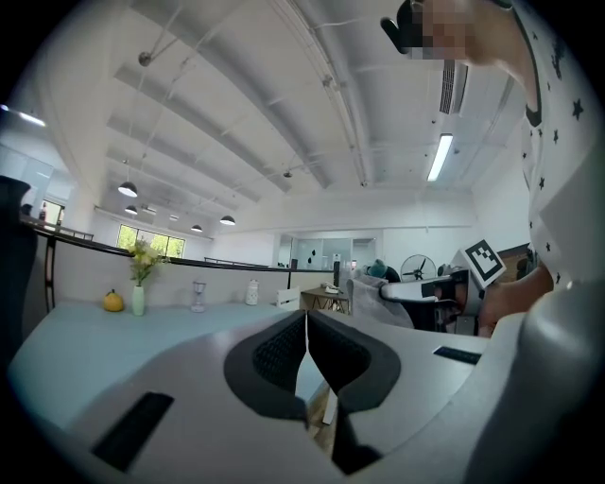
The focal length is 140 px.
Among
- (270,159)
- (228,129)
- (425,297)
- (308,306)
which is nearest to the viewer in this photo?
(425,297)

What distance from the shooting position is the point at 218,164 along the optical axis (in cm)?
367.5

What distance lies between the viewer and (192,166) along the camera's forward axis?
332.1 cm

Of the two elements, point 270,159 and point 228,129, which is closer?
point 228,129

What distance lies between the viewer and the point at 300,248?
20.036 ft

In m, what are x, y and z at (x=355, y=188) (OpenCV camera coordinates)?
(1.547, -1.510, 3.954)

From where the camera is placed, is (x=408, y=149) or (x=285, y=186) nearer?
(x=408, y=149)

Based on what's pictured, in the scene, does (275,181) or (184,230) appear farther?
(184,230)

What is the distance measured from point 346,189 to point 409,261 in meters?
2.658

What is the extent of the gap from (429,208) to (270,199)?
5.246m

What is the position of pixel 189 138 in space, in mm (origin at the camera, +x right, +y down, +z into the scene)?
(-2826, -2512, 2526)

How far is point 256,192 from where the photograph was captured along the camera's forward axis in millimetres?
5281

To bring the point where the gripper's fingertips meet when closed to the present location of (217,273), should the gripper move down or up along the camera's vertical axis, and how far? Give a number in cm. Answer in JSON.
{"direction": "down", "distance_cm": 17.3}

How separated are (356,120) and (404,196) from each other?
239.0 centimetres

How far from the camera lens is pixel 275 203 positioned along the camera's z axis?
17.532 feet

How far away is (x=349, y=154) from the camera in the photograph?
9.090 ft

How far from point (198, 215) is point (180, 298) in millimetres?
6363

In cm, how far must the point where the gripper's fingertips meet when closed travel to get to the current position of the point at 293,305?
136.0

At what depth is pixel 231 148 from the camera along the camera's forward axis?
2.929 metres

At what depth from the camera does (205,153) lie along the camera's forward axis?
3.133 metres

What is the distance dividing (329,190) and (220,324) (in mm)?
4446

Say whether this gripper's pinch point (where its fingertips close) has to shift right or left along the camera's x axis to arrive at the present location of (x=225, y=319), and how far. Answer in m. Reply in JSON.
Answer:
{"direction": "left", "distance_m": 0.392}

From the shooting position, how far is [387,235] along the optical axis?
10.871 feet

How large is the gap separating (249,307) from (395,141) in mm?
3606

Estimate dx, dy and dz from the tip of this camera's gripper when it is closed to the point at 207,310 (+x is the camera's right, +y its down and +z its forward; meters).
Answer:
(-0.541, 0.342, 0.548)

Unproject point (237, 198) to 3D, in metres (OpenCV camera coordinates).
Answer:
(-2.654, -1.679, 5.348)

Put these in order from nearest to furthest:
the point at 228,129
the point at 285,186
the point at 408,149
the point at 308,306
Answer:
the point at 308,306, the point at 408,149, the point at 228,129, the point at 285,186
